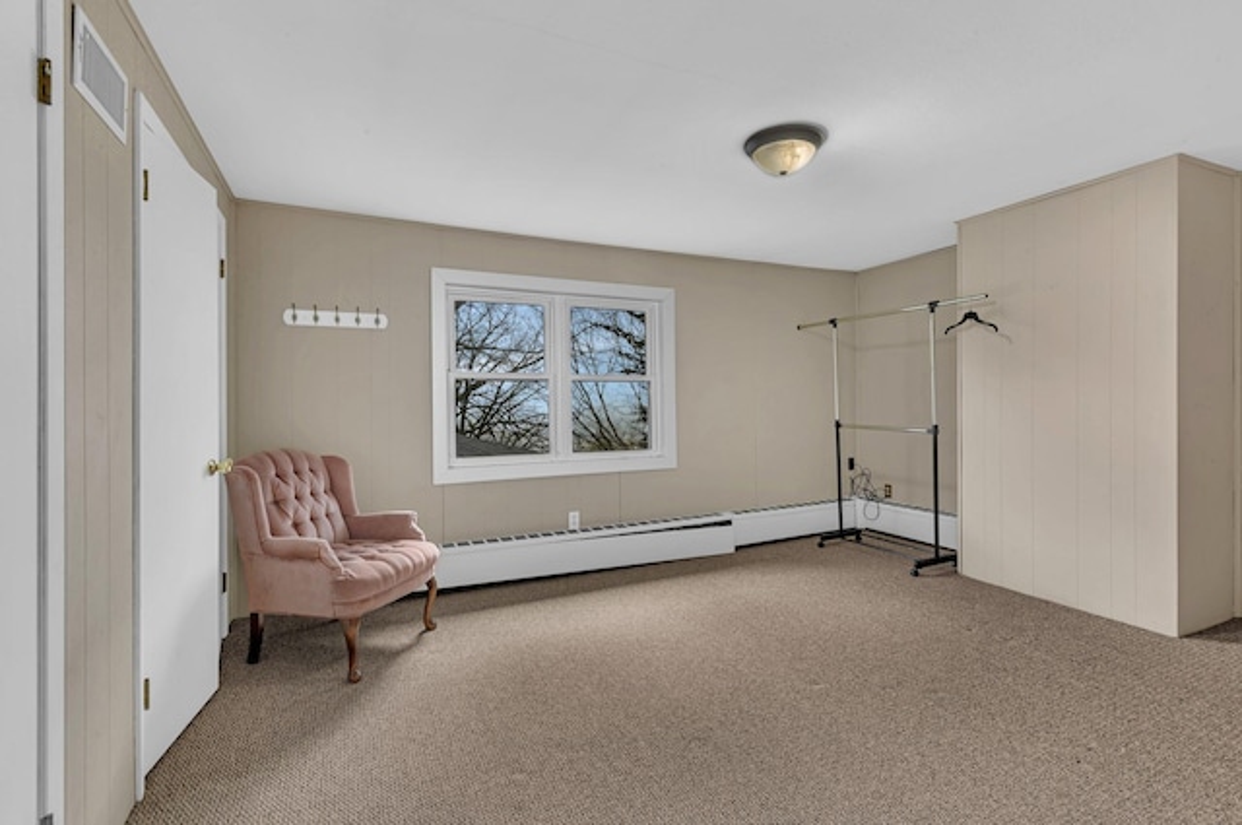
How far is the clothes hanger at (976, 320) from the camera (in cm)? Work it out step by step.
Opposite edges: (944, 330), (999, 330)
Actual size ~ 35.9 cm
Size in pixels = 999 - 944 = 55 px
Focal length ~ 600 px
Distance = focal length * actual size / size in pixels = 600 * 35.9 / 55 = 391.6 cm
